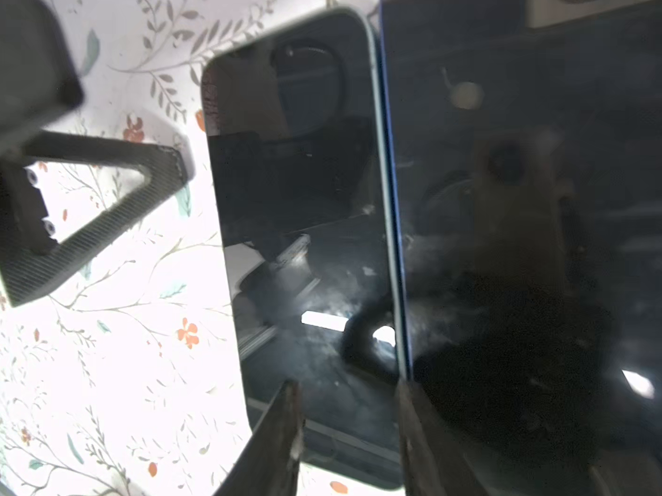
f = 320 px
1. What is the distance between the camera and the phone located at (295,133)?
10.8 cm
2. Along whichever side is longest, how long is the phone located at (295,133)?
14.9 cm
